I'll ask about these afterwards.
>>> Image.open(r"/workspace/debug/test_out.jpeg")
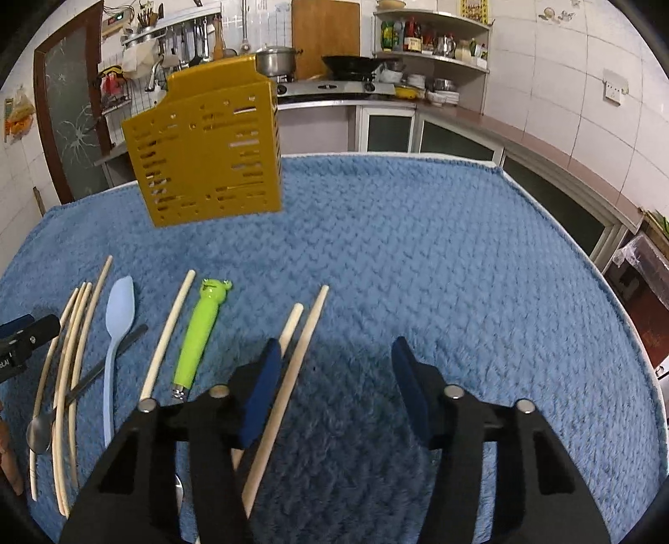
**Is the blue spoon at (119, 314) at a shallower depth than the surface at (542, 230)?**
Yes.

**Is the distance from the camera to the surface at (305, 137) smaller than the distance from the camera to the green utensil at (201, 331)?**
No.

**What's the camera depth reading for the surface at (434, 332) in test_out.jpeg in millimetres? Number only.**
153

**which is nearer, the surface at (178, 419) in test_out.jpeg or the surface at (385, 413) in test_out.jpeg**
surface at (178, 419) in test_out.jpeg

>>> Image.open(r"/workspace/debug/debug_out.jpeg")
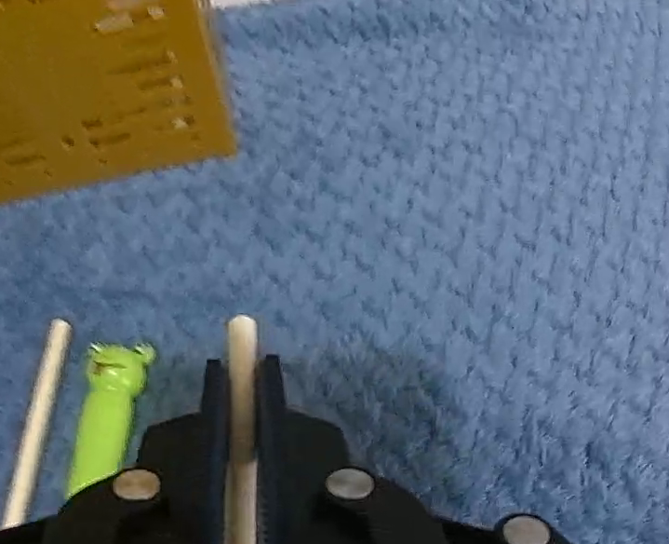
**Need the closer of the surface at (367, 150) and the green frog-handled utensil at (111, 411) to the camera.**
green frog-handled utensil at (111, 411)

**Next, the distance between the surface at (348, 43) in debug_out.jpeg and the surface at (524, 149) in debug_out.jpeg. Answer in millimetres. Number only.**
126

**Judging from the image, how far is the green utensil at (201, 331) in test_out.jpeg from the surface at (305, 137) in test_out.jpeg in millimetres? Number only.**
1127

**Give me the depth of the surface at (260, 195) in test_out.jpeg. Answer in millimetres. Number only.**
238

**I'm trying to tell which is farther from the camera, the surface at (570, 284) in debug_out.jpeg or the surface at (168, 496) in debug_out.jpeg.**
surface at (570, 284) in debug_out.jpeg

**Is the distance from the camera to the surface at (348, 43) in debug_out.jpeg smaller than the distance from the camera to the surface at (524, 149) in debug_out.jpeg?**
No.

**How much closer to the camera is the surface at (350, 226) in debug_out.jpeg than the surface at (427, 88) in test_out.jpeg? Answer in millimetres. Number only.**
1124

